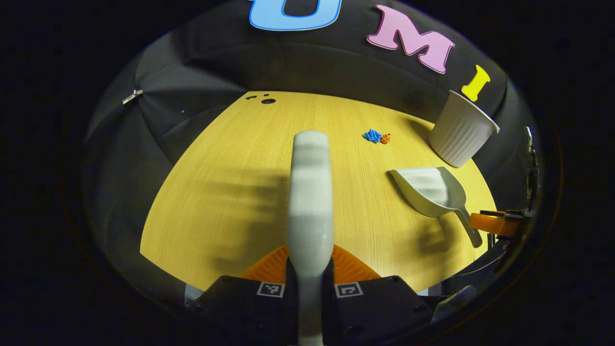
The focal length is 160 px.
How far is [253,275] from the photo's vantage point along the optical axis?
0.257ft

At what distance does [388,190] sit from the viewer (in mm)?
284

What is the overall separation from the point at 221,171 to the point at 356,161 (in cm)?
29.0

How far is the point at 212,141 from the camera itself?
1.116 ft

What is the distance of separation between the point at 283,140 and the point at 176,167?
28.5 centimetres

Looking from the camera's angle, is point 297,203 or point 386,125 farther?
point 386,125

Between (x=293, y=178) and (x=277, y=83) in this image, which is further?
(x=277, y=83)

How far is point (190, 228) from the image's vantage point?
196 millimetres

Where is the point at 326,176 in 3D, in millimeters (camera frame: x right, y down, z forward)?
(17, 1, 128)

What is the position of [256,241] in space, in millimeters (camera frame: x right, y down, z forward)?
(-76, 113, 202)

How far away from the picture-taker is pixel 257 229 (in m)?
0.215

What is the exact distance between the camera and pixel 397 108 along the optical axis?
54.5 cm

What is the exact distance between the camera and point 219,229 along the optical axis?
20.6 cm

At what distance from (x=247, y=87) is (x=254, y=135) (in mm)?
368

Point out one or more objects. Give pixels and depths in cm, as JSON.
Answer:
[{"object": "yellow wood-grain desktop", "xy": [230, 182], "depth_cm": 26.6}, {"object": "small broom", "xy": [310, 192], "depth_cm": 11.9}]

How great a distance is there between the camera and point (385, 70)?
0.372m

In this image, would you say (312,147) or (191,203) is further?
(191,203)

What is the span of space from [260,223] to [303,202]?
0.143 metres
